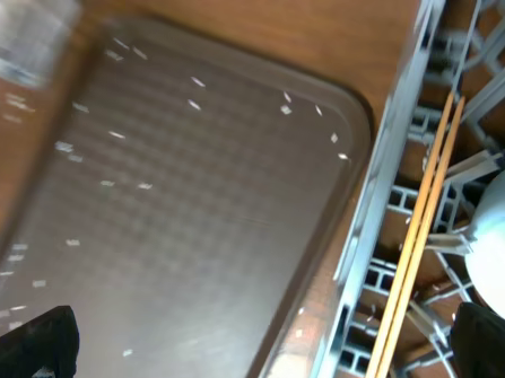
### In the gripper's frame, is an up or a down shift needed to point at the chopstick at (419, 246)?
Down.

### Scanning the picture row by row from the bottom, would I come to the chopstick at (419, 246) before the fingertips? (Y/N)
N.

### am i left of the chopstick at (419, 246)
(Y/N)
Y.

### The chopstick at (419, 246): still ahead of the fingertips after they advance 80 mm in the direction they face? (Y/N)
Y.

